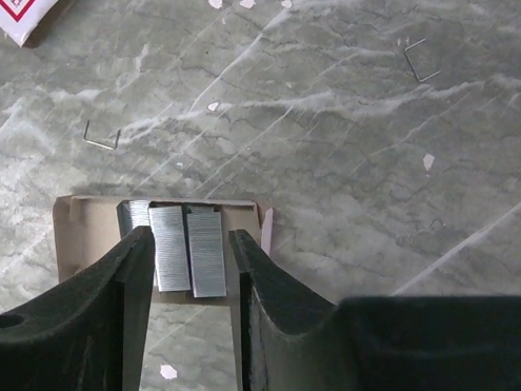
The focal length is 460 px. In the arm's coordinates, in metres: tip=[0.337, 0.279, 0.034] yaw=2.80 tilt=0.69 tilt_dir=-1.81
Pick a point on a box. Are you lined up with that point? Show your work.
Box: pixel (86, 220)
Where the gripper would land, going straight down: (198, 220)
Offset right in the image ≈ -0.044 m
Offset up in the image ≈ -0.002 m
Image right, in the arm's axes = (cos(yaw), sin(yaw)) = (cos(2.80), sin(2.80)) = (-0.942, 0.335)
Image up, in the arm's axes = (-sin(yaw), cos(yaw)) = (-0.335, -0.942)
Move = offset right × image right + offset up × image up = -0.044 × (-0.942, 0.335) + (-0.002) × (-0.335, -0.942) = (0.042, -0.013) m
Target = tip + move = (0.337, 0.279) + (0.042, -0.013) = (0.379, 0.266) m
Distance to move = √(0.042² + (-0.013)²) = 0.044 m
Lined up (within 0.02 m)? 0.044 ≥ 0.02, so no
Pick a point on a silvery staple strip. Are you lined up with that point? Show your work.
Silvery staple strip: pixel (167, 220)
Where the gripper would land, going straight down: (198, 220)
Offset right in the image ≈ -0.011 m
Offset up in the image ≈ -0.001 m
Image right, in the arm's axes = (cos(yaw), sin(yaw)) = (cos(2.80), sin(2.80)) = (-0.942, 0.335)
Image up, in the arm's axes = (-sin(yaw), cos(yaw)) = (-0.335, -0.942)
Move = offset right × image right + offset up × image up = -0.011 × (-0.942, 0.335) + (-0.001) × (-0.335, -0.942) = (0.011, -0.003) m
Target = tip + move = (0.337, 0.279) + (0.011, -0.003) = (0.348, 0.276) m
Distance to move = √(0.011² + (-0.003)²) = 0.011 m
Lined up (within 0.02 m)? 0.011 < 0.02, so yes
